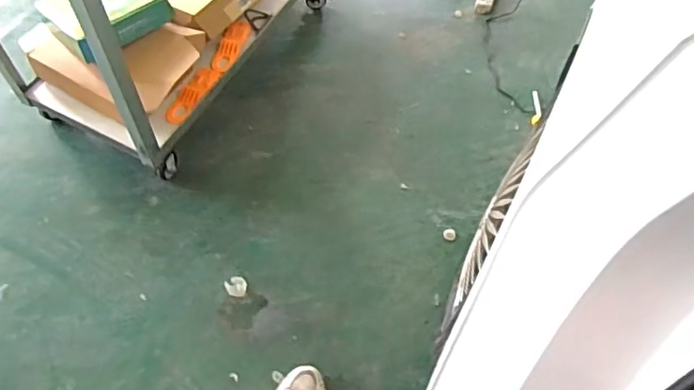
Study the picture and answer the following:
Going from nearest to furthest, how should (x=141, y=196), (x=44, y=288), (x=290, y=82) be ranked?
(x=44, y=288) → (x=141, y=196) → (x=290, y=82)

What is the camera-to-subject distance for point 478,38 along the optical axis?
1.822 m

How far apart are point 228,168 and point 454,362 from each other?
97.7 cm

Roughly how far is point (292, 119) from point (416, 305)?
26.86 inches

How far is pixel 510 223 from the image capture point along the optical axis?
64.0cm

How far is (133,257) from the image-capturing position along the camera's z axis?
1371 millimetres

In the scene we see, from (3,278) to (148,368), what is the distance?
46.1 cm

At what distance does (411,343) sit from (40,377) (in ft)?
2.751

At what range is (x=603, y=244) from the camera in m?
0.537

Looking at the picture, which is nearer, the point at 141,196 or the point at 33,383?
the point at 33,383

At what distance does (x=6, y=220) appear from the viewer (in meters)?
1.355

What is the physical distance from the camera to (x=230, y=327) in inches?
52.30

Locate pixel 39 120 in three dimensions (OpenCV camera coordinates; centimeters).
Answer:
(-90.7, -21.8, 152.0)

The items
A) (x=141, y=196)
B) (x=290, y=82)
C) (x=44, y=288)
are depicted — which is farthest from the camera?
(x=290, y=82)

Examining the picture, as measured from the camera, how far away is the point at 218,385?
4.109 ft

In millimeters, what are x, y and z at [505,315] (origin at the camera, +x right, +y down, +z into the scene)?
(173, 132, 641)

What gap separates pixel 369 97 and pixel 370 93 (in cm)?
1.3

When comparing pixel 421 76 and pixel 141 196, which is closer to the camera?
pixel 141 196

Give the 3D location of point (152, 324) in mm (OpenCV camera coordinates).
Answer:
(-473, 312, 1309)

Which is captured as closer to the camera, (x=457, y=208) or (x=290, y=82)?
(x=457, y=208)

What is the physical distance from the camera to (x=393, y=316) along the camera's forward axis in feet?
4.342

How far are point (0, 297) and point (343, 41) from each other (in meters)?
1.242

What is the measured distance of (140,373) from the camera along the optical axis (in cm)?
124.9
